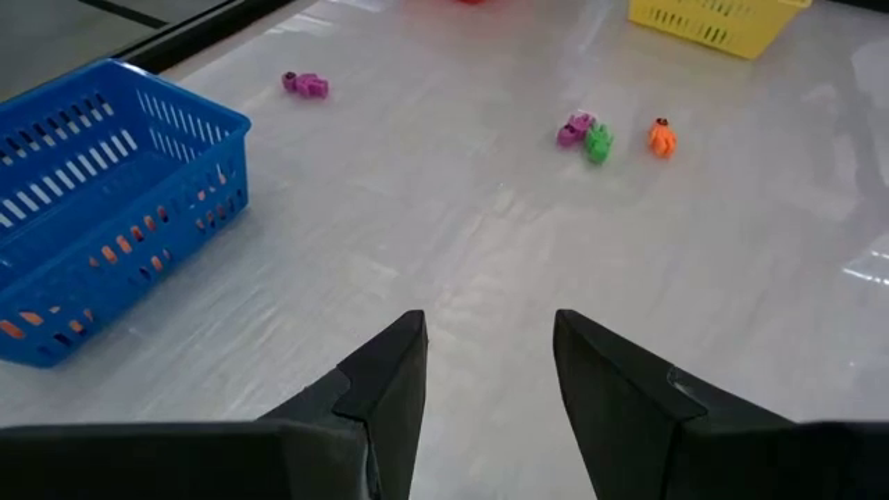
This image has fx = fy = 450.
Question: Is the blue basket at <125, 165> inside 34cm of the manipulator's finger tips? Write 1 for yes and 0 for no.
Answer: 1

